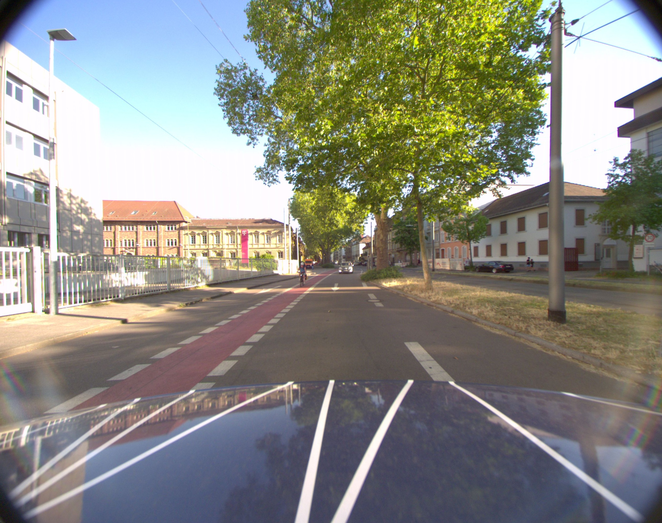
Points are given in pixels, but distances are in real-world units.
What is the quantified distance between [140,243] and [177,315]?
58.4 meters

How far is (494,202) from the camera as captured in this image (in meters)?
40.6

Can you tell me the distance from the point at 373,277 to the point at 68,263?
1532 centimetres

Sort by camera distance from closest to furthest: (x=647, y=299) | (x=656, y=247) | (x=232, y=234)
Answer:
(x=647, y=299) → (x=656, y=247) → (x=232, y=234)

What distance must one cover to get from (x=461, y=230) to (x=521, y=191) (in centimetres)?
1256

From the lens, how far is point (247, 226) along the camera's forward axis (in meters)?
54.2

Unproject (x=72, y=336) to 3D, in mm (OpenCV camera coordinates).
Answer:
(-6454, 1791, 5787)

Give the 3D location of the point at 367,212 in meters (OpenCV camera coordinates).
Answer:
(1.89, -2.73, 12.40)

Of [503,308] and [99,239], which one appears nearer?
[503,308]

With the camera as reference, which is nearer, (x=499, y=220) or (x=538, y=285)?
(x=538, y=285)

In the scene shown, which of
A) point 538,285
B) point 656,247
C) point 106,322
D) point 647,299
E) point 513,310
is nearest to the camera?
point 513,310

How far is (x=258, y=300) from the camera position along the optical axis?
425 inches

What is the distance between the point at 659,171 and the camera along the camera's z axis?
15.9m

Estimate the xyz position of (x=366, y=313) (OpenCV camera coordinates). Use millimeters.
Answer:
(1077, 1563, 7406)

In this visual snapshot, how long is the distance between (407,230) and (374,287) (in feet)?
142

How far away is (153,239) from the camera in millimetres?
52903

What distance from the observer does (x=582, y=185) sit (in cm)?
2992

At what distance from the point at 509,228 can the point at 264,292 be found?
115ft

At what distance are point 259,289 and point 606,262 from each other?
38212mm

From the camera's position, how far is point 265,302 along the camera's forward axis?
398 inches

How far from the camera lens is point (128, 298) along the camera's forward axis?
34.2 feet

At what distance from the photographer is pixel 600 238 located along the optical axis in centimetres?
2624
